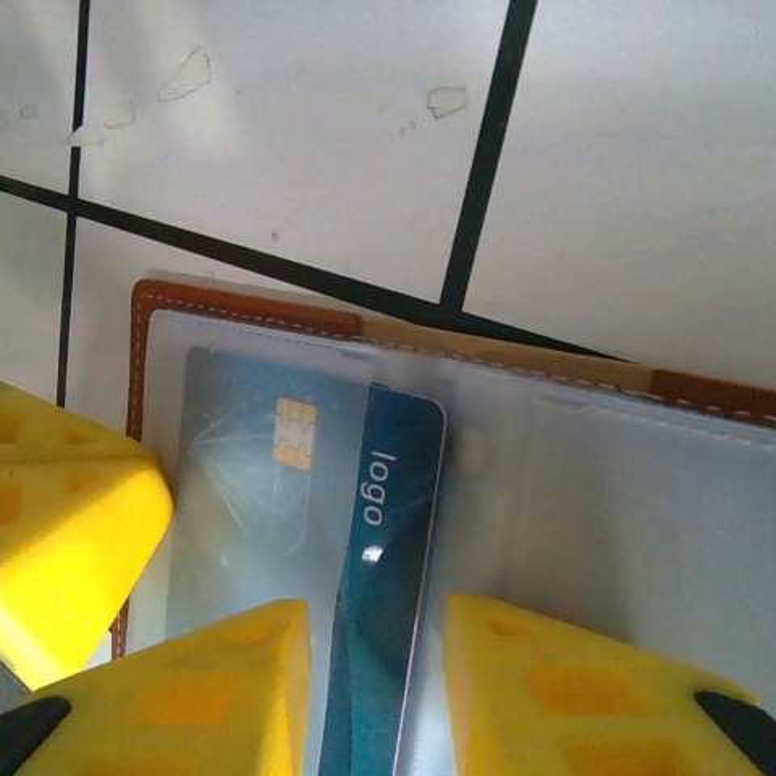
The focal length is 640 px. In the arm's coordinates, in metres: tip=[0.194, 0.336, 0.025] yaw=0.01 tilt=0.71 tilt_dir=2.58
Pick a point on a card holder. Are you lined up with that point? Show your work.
Card holder: pixel (705, 540)
Going straight down, the gripper lands at: (393, 618)
Gap right in the image ≈ 0.041 m
Gap up in the image ≈ 0.020 m
Image right, in the arm's axes = (cos(yaw), sin(yaw)) = (cos(0.01), sin(0.01)) = (1.000, 0.010)
Image up, in the arm's axes = (-sin(yaw), cos(yaw)) = (-0.010, 1.000)
Move = gap right × image right + gap up × image up = 0.041 × (1.000, 0.010) + 0.020 × (-0.010, 1.000) = (0.041, 0.020) m
Goal = tip + move = (0.194, 0.336) + (0.041, 0.020) = (0.235, 0.356) m
Length of the move = √(0.041² + 0.020²) = 0.046 m
Lined up (within 0.02 m)? 0.046 ≥ 0.02, so no
